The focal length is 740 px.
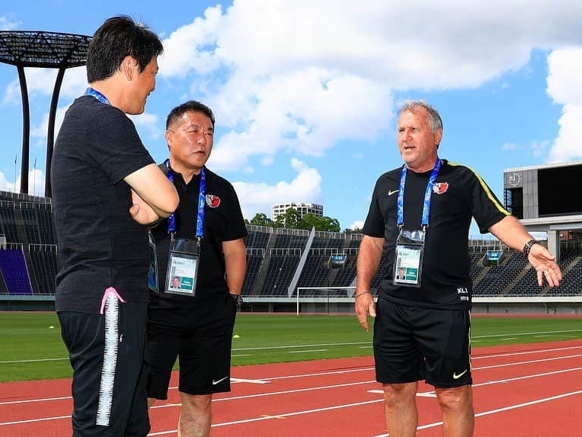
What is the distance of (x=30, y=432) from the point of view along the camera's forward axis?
620cm

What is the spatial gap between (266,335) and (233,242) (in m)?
17.9

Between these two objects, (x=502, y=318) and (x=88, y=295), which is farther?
(x=502, y=318)

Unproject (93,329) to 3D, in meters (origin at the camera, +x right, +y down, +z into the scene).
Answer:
(-0.68, 0.38, 2.54)

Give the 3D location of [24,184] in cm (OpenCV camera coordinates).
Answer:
(-2650, -334, 7311)

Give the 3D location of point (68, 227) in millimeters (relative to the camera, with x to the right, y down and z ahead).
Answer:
(-785, 32, 2598)

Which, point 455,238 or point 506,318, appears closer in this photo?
point 455,238

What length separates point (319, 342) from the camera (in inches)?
760

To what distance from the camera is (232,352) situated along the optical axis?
1532 cm

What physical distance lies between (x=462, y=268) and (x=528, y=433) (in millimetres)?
2742

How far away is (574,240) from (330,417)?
51133 mm

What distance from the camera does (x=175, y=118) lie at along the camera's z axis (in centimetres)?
458

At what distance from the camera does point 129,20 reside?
2.76m

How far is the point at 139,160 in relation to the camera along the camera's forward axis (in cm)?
253

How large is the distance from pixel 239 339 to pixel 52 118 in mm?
59068

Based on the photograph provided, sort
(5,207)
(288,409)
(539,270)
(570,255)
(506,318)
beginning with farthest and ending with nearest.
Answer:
1. (5,207)
2. (570,255)
3. (506,318)
4. (288,409)
5. (539,270)

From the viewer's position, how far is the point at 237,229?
464 centimetres

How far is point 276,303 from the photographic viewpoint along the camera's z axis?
2443 inches

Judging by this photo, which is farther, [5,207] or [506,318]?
[5,207]

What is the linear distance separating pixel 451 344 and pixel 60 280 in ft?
8.16

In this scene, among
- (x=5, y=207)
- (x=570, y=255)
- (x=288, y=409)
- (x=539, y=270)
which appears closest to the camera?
(x=539, y=270)

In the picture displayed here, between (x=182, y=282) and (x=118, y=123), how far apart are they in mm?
1857

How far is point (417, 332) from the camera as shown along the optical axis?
4.43m
